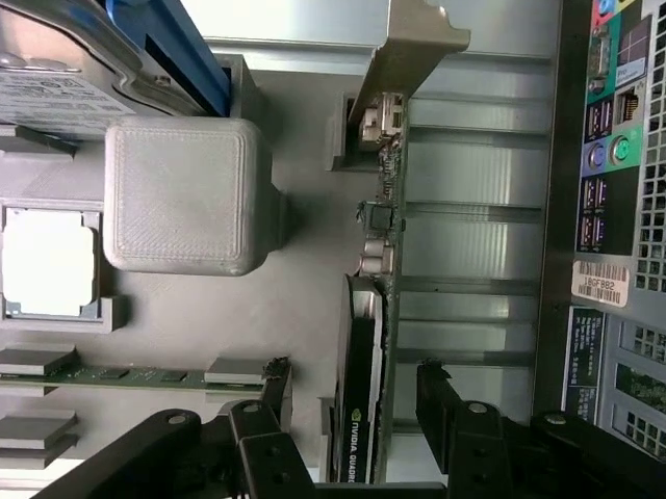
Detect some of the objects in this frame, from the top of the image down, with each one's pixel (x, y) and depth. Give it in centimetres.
1. blue plastic part: [163, 29]; 10.3 cm
2. gray plastic block: [248, 102]; 18.1 cm
3. gray plastic block: [43, 140]; 18.5 cm
4. gray plastic block: [342, 153]; 17.2 cm
5. gray plastic block: [185, 195]; 7.2 cm
6. gray plastic block: [105, 314]; 20.1 cm
7. gray plastic block: [34, 359]; 19.8 cm
8. gray plastic block: [224, 370]; 19.7 cm
9. gray plastic block: [210, 397]; 19.1 cm
10. gray plastic block: [327, 403]; 21.3 cm
11. gray plastic block: [26, 428]; 20.2 cm
12. gray plastic block: [22, 458]; 19.3 cm

